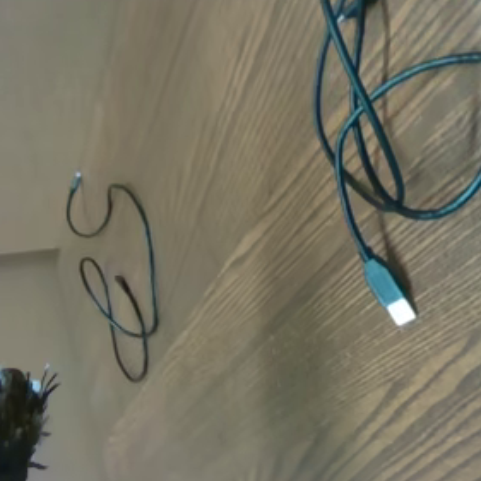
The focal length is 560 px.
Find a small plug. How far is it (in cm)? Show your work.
Position in the image: (382, 283)
Opposite edges: (367, 261), (408, 322)
Apparent size = √((408 − 367)² + (322 − 261)²) = 73 px
True size ≈ 4.3 cm
Distance from the camera = focal length × true size / apparent size = 560 × 4.3 / 73 = 33.0 cm
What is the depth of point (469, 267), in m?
0.284
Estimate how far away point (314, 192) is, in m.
0.386
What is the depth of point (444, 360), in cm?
30.4
